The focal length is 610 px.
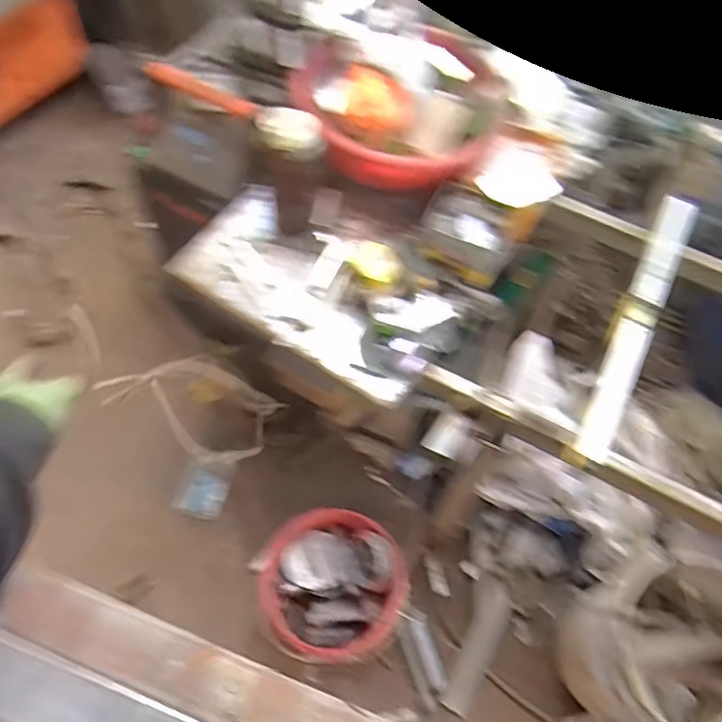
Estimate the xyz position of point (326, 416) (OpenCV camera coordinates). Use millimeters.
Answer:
(-79, 128, 1395)

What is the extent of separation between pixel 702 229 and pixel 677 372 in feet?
1.155

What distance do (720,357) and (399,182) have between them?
36.61 inches

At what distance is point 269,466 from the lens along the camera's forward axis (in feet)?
4.701

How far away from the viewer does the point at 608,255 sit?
1.525m

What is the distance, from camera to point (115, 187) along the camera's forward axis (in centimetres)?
163.6

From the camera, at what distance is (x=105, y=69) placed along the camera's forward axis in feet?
6.716

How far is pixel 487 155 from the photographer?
1.001 m

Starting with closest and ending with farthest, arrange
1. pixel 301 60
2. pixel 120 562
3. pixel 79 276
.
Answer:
pixel 301 60 < pixel 120 562 < pixel 79 276

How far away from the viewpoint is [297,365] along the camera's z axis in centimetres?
137.1

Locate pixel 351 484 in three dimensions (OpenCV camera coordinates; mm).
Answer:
(-22, 296, 1462)

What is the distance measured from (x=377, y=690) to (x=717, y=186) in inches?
49.50

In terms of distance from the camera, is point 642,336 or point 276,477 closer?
point 642,336

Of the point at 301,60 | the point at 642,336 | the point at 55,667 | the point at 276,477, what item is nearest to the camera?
the point at 55,667

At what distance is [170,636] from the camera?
26.28 inches

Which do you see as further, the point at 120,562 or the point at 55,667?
the point at 120,562

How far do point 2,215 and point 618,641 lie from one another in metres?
1.796

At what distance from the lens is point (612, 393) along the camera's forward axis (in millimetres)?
862

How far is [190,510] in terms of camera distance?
1321 millimetres

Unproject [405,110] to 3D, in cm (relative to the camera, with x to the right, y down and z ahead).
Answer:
(7.3, -41.7, 101.5)

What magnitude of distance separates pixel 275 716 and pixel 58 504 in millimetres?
776

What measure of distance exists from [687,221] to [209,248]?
79.8cm
